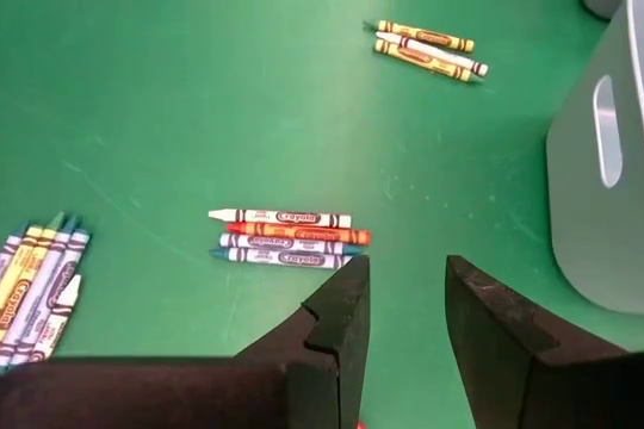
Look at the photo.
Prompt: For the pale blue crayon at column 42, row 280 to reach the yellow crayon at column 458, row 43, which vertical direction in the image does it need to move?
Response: up

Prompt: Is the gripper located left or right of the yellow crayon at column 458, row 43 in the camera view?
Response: left

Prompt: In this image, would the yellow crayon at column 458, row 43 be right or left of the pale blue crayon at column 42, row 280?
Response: right

